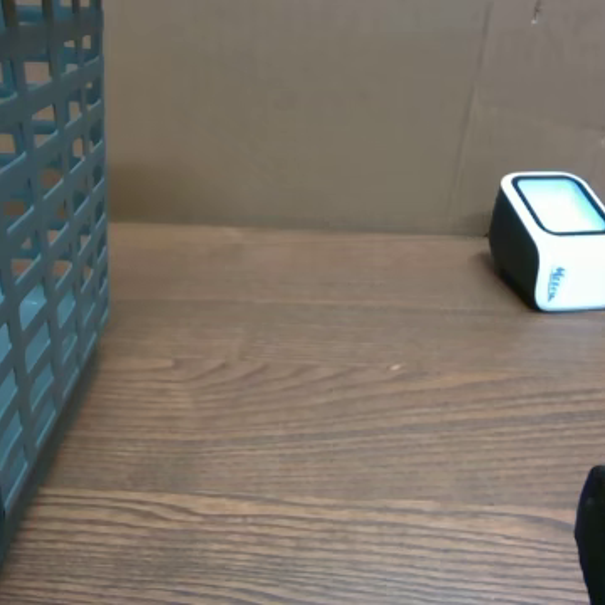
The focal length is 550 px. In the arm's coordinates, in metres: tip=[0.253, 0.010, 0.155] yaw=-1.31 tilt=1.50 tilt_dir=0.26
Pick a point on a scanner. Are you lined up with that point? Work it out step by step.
Scanner: at (563, 239)
Where the gripper would land, going straight down: below the picture
Gap right in the picture ~ 0.242 m
Gap up in the picture ~ 0.360 m
Picture right, in the arm's axes = (cos(yaw), sin(yaw)) = (cos(-1.31), sin(-1.31)) = (0.258, -0.966)
Picture up, in the arm's axes = (-sin(yaw), cos(yaw)) = (0.966, 0.258)
Move = gap right * picture right + gap up * picture up = 0.242 * (0.258, -0.966) + 0.360 * (0.966, 0.258) = (0.410, -0.141) m
New position = tip + move = (0.253, 0.010) + (0.410, -0.141) = (0.663, -0.131) m
Length of the move = sqrt(0.410**2 + (-0.141)**2) = 0.434 m
Lined up (within 0.02 m)? 0.434 >= 0.02, so no
